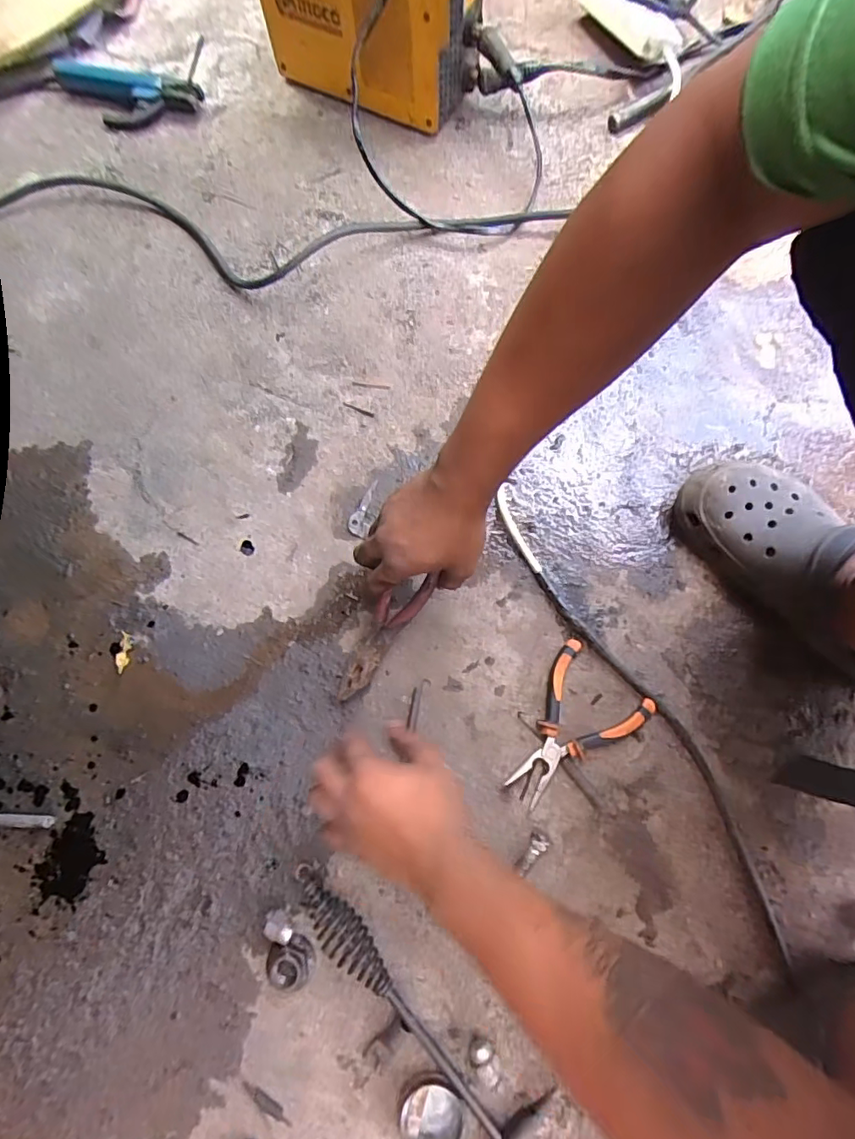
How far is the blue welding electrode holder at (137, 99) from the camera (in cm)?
70.3
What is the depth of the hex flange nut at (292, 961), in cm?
44.6
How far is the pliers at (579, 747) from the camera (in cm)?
48.7
